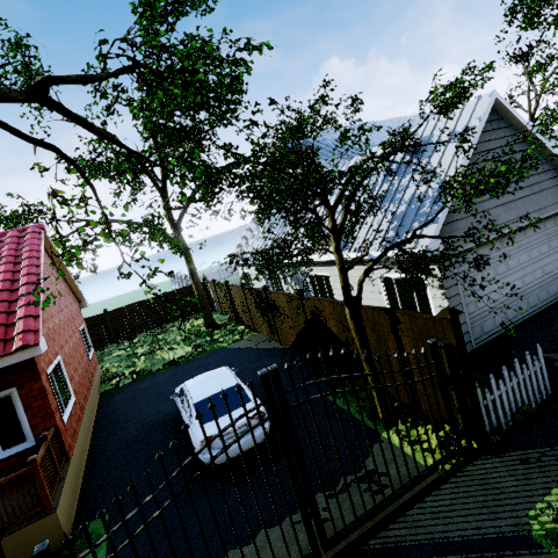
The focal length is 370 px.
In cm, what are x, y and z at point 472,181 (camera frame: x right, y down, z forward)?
(276, -139, 501)

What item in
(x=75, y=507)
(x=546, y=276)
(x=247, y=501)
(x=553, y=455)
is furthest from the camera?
(x=546, y=276)

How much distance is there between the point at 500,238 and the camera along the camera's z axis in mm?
9719

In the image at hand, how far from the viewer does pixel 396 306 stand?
1090 centimetres

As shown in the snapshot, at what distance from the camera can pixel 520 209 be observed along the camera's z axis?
32.2 feet

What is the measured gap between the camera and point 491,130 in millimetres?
9377

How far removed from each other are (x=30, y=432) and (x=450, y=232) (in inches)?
428

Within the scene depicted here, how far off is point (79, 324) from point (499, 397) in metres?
15.9

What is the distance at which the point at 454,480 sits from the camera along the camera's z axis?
20.7ft

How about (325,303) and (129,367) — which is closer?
(325,303)

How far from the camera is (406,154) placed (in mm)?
11272

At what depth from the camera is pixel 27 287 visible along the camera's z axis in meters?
10.1

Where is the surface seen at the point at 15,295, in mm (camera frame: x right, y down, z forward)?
(-6661, 362, 9968)

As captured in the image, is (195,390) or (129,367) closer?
(195,390)

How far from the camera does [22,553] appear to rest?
24.3 feet

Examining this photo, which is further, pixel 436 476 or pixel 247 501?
pixel 247 501

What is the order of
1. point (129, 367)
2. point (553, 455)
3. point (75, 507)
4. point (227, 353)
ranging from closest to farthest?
1. point (553, 455)
2. point (75, 507)
3. point (227, 353)
4. point (129, 367)

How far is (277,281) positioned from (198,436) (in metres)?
11.7

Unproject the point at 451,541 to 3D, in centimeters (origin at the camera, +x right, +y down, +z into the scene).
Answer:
(244, 365, 534)

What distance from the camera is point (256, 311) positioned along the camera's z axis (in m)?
17.5

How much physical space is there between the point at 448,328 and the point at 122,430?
1024 centimetres

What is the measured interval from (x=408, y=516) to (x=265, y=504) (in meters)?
2.57

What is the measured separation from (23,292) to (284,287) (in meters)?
11.0
